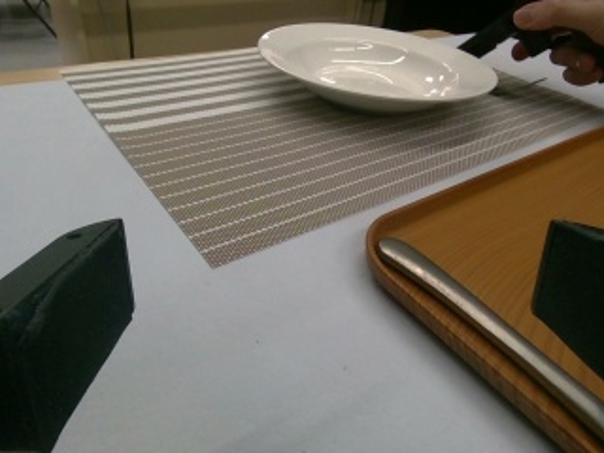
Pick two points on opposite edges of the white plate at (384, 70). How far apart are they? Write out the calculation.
Actual span ≈ 19.5 cm
Opposite edges: (259, 49), (490, 90)
Span in the image = sqrt((490 - 259)^2 + (90 - 49)^2) = 235 px
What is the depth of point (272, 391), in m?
0.148
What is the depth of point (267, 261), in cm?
20.0
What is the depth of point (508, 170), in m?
0.270
